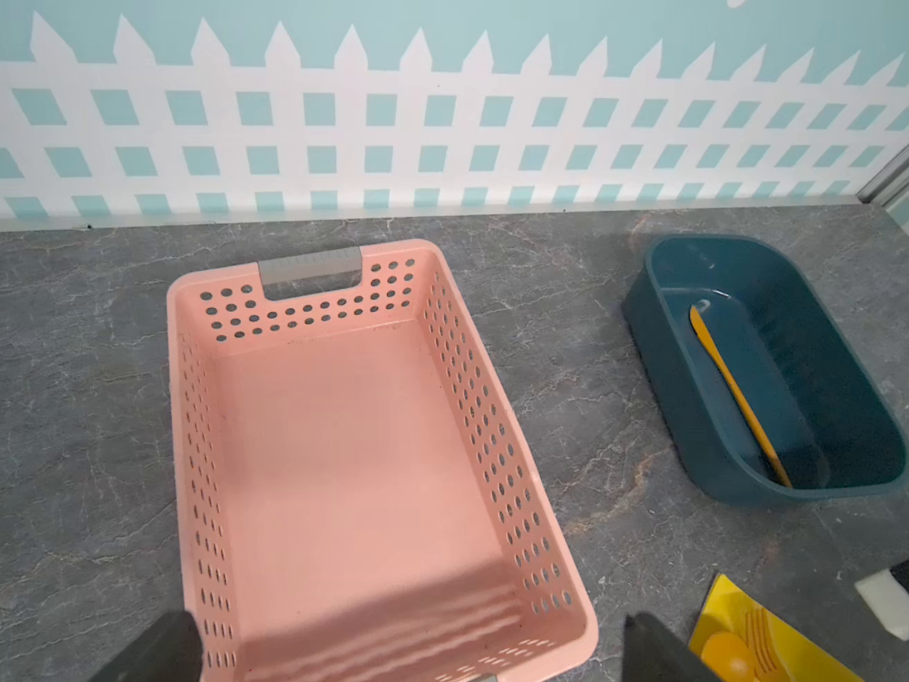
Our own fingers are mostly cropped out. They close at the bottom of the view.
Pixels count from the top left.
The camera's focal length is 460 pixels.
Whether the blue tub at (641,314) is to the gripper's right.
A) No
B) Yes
B
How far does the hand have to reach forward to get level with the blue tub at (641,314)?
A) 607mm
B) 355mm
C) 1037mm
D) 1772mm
B
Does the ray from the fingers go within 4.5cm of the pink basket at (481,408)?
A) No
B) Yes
A
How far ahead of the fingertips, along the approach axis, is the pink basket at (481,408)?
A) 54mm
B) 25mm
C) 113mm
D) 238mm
D
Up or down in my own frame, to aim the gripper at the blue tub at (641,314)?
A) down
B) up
A
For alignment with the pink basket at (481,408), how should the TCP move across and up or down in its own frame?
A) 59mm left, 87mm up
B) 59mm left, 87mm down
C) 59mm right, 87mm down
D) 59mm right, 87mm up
C
